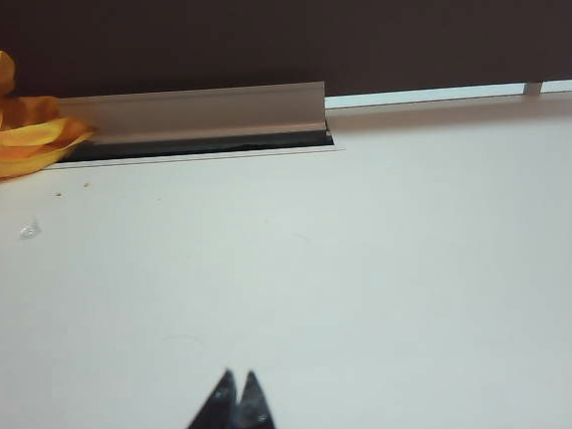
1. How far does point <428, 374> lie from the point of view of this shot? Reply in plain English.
The z-distance from the camera to point <428, 374> is 10.6 inches.
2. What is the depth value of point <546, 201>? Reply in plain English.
The camera sees point <546, 201> at a depth of 16.6 inches.
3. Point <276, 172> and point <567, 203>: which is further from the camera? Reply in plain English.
Comparing point <567, 203> and point <276, 172>, the more distant object is point <276, 172>.
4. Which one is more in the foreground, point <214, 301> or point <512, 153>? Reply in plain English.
Of point <214, 301> and point <512, 153>, nearest the camera position is point <214, 301>.
